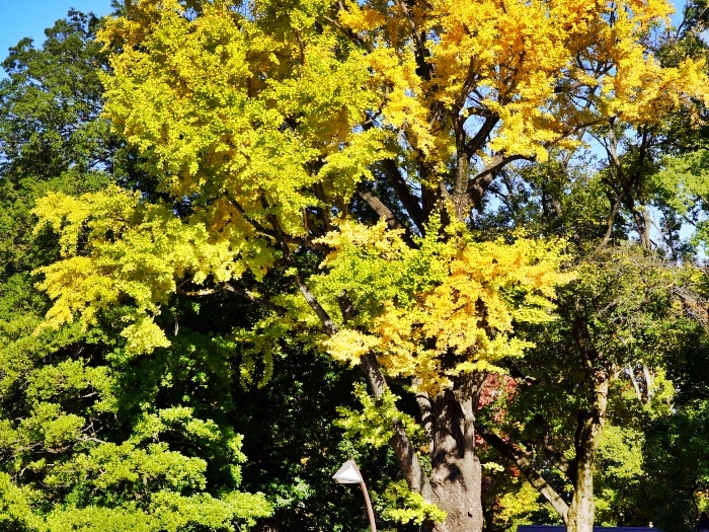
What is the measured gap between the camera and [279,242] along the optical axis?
19324 millimetres

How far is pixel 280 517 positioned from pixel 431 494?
804 centimetres

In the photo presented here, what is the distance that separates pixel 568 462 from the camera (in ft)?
90.8

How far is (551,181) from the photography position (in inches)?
944

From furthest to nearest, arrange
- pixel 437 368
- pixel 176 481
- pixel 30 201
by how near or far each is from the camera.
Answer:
1. pixel 30 201
2. pixel 176 481
3. pixel 437 368

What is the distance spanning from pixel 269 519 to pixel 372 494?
258cm

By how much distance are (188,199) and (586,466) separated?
11.3m

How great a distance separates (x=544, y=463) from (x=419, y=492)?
49.4 feet

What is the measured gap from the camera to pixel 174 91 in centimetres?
1786

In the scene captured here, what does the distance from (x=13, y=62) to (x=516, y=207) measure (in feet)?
45.2

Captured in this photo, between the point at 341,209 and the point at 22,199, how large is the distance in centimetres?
1141

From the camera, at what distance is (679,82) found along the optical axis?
60.7 ft

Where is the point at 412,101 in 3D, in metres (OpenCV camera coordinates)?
(0.99, -2.78, 17.80)

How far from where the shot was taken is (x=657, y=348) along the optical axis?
2162 centimetres

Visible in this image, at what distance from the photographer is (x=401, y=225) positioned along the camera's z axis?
22993 mm

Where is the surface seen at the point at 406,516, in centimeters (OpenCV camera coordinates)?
(86, 411, 1731)

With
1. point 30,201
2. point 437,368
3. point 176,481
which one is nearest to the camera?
point 437,368

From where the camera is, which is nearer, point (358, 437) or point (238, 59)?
point (238, 59)

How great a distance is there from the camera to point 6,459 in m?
22.9

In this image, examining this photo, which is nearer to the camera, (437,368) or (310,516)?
(437,368)

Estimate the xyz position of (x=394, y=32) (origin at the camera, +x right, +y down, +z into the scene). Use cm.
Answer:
(76, -439, 1982)

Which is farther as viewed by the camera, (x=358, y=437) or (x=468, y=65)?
(x=358, y=437)

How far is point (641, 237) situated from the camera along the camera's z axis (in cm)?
2953
